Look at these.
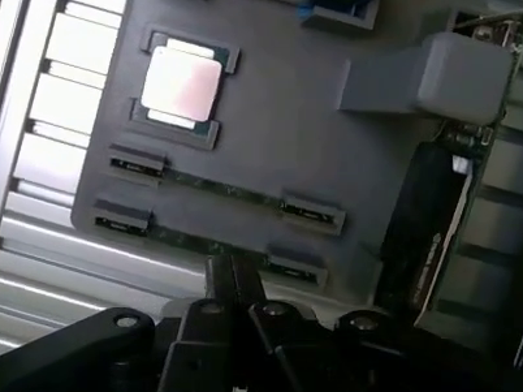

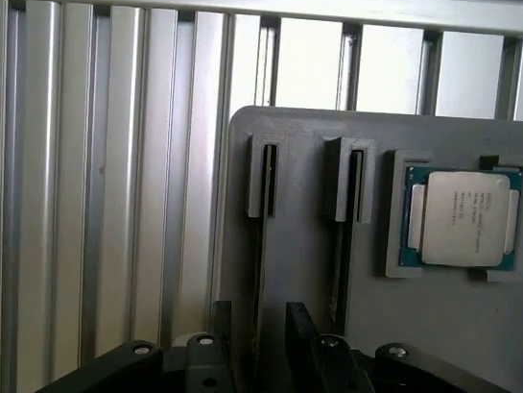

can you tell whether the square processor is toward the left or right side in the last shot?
right

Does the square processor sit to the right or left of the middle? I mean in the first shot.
left

